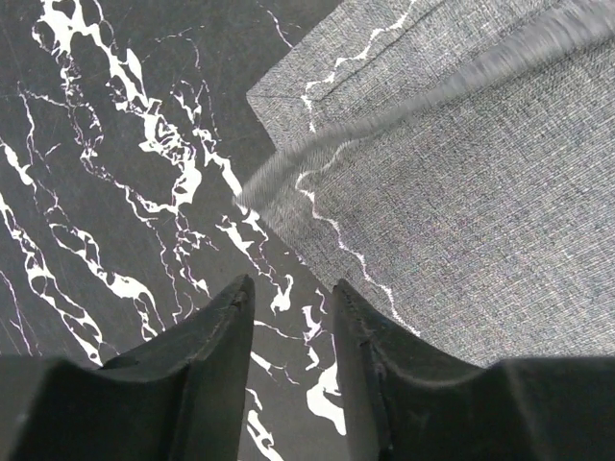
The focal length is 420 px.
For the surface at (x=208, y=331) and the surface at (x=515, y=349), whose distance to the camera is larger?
surface at (x=515, y=349)
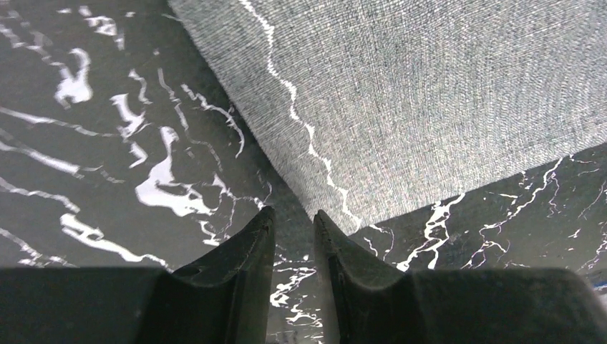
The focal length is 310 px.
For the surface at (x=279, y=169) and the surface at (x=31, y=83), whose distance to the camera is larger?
surface at (x=279, y=169)
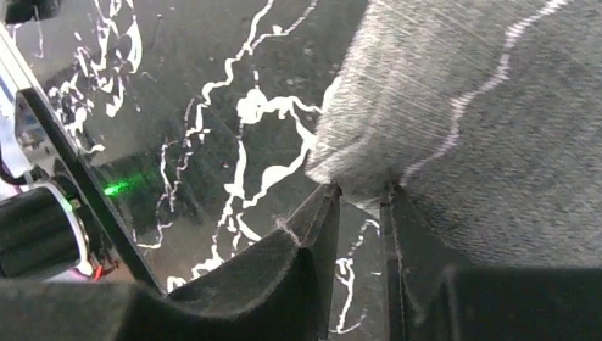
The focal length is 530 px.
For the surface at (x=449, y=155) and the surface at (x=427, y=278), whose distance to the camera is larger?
surface at (x=449, y=155)
